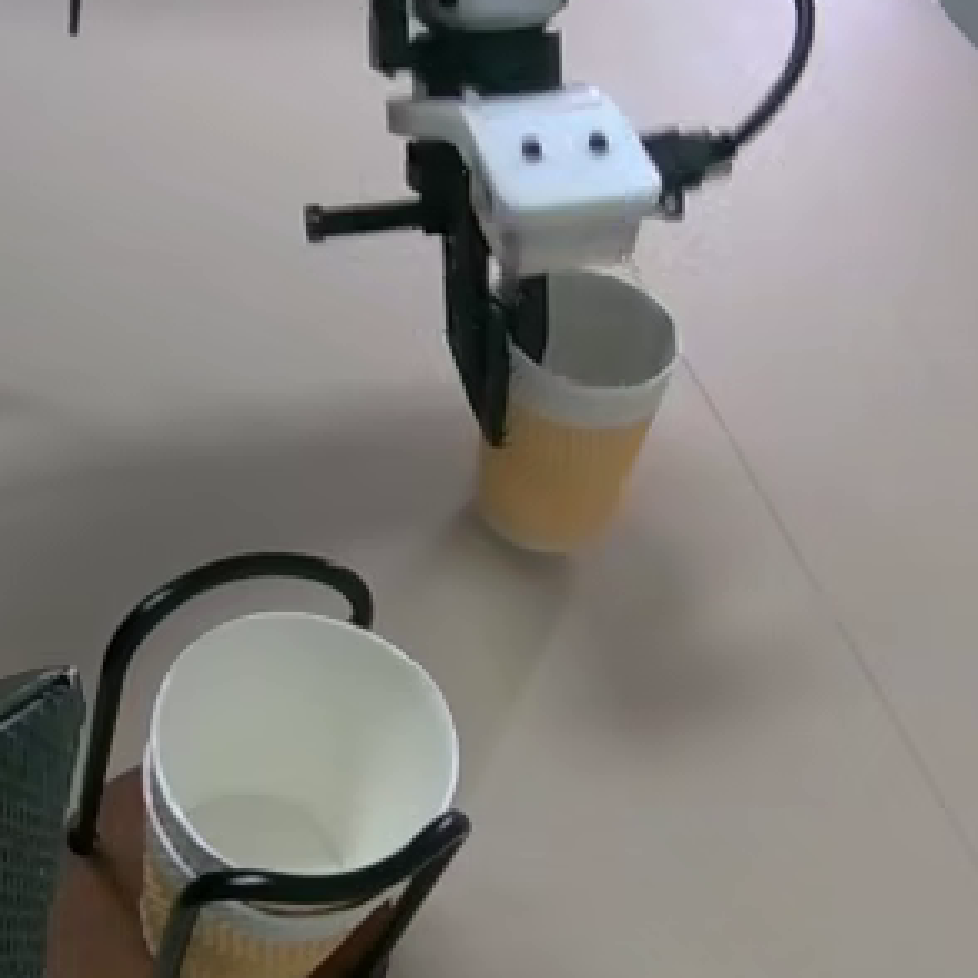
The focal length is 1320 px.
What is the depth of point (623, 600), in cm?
51.2
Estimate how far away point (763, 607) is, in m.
0.532
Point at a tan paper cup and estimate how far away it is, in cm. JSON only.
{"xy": [577, 420], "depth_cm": 44.4}
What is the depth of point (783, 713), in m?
0.501
